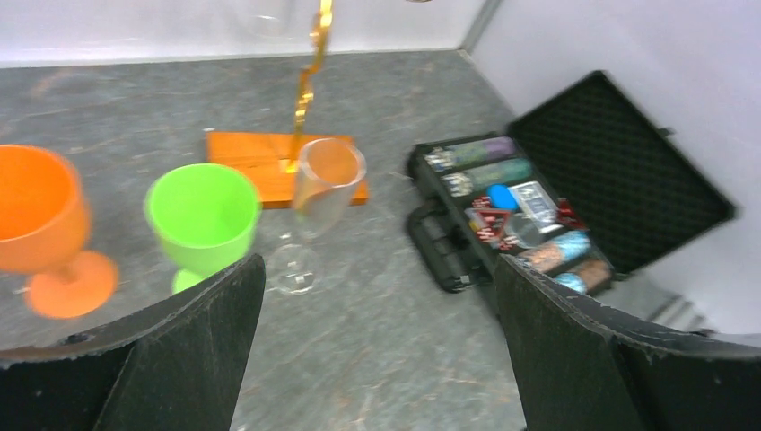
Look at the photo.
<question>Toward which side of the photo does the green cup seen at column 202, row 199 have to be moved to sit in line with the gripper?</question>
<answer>right</answer>
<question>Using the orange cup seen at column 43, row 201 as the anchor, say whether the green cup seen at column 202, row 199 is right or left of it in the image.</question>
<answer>right</answer>
